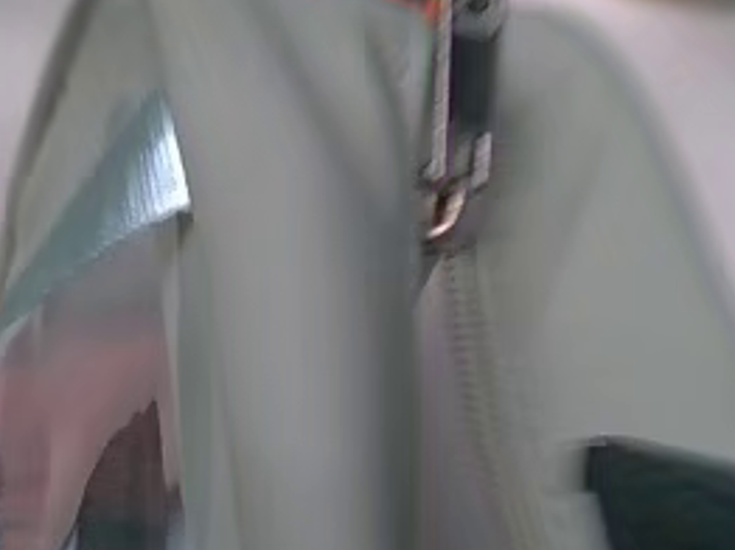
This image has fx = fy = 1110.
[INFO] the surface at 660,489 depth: 9.1 centimetres.
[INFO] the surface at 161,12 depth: 13.0 centimetres.
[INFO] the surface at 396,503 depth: 10.2 centimetres.
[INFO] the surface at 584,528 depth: 9.8 centimetres.
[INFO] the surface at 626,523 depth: 9.3 centimetres.
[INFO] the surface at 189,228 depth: 11.3 centimetres.
